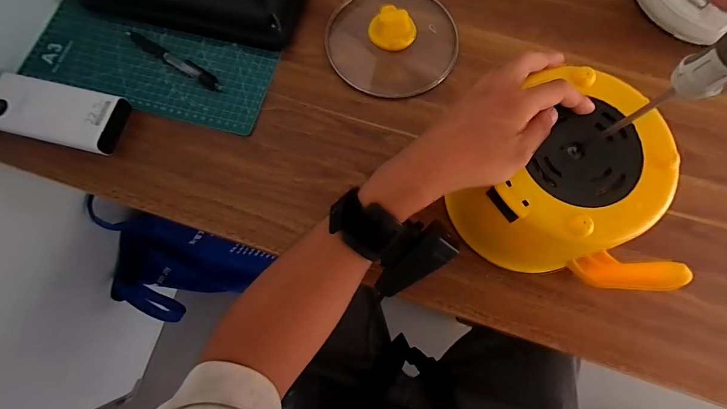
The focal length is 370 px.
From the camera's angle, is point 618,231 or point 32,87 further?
point 32,87

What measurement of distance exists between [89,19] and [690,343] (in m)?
0.767

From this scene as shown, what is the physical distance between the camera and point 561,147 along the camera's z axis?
29.4 centimetres

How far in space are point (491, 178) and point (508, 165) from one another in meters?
0.015

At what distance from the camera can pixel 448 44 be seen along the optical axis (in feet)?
1.483

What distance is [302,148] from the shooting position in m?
0.417

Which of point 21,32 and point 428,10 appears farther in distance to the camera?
point 21,32

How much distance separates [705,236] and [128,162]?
0.628 meters

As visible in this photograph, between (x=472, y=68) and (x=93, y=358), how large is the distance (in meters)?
0.945

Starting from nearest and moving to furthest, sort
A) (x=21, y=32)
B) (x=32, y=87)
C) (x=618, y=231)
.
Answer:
(x=618, y=231) → (x=32, y=87) → (x=21, y=32)

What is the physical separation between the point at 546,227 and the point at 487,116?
9.4 cm

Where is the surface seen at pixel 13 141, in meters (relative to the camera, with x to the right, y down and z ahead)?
(-0.375, -0.068, 0.406)

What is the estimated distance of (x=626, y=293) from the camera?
1.205 feet

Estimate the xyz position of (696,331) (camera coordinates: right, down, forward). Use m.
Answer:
(0.325, 0.123, 0.353)

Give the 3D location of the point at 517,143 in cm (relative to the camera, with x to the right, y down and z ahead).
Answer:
(11.0, -4.3, 26.0)

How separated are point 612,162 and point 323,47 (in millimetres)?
340

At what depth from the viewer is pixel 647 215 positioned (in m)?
0.274

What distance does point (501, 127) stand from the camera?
25.9cm

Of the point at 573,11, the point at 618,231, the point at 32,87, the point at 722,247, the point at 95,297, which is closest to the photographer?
the point at 618,231

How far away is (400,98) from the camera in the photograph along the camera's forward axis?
1.428ft

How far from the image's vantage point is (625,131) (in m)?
0.295

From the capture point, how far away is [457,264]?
1.246 ft
